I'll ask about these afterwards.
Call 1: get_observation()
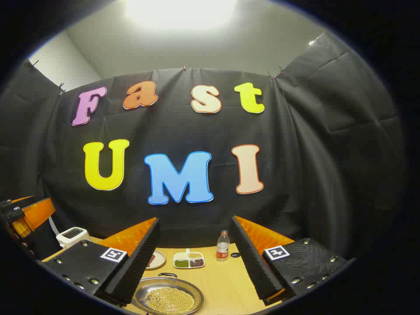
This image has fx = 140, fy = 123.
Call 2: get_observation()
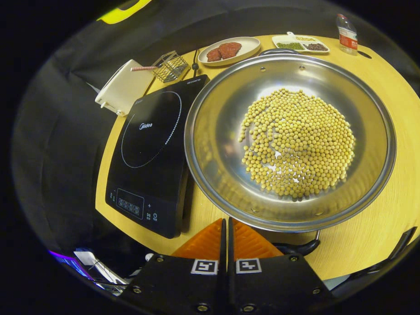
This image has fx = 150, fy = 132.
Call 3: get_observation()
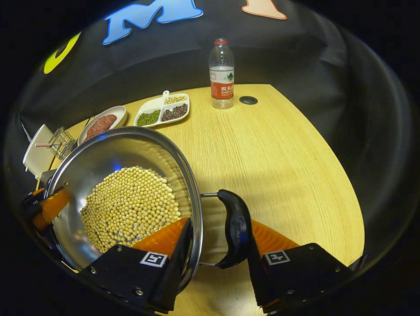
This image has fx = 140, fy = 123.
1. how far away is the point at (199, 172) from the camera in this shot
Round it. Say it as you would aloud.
twenty-four centimetres
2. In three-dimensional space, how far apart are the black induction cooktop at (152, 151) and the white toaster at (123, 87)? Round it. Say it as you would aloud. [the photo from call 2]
thirty-four centimetres
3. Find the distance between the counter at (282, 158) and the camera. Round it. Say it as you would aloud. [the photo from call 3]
twenty-four centimetres
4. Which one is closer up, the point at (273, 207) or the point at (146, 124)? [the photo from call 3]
the point at (273, 207)
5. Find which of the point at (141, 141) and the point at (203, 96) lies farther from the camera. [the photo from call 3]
the point at (203, 96)
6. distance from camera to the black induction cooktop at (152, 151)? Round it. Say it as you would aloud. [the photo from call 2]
twenty-five centimetres
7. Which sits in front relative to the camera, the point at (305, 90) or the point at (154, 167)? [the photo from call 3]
the point at (154, 167)
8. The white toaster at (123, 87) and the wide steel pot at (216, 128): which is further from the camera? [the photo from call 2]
the white toaster
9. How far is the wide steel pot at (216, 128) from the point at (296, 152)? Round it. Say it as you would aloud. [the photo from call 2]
twelve centimetres
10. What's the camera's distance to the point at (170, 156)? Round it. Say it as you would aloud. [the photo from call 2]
twenty-three centimetres
